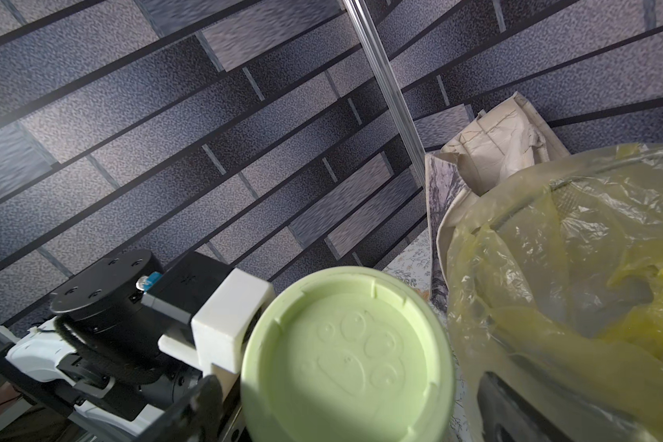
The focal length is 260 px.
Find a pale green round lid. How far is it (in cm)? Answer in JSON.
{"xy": [348, 374], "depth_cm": 9.4}
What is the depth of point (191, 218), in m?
0.606
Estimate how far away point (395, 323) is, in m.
0.103
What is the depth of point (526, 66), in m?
0.503
